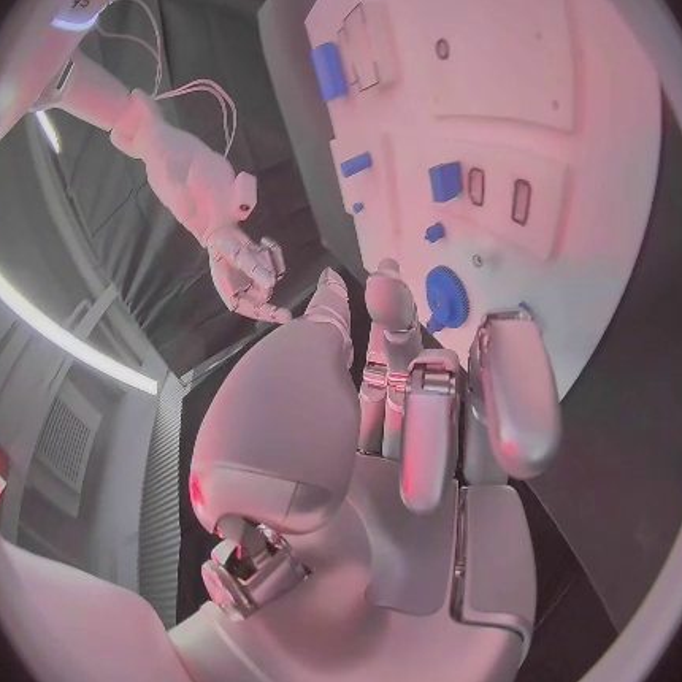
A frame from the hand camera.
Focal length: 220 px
In this image, the depth of point (x=406, y=272) is roughly 0.305 m.
The camera depth at point (x=478, y=260) is 0.158 m.
The depth of point (x=494, y=262) is 0.149 m.
Point (x=479, y=235) is at a depth of 0.151 m.
From the camera's viewpoint, the farther of point (x=363, y=114) and point (x=435, y=105) is point (x=363, y=114).
The distance from point (x=478, y=260) to point (x=435, y=105) is 0.109 m.
The segment joining point (x=494, y=262) and point (x=479, y=235) has a length of 0.022 m.
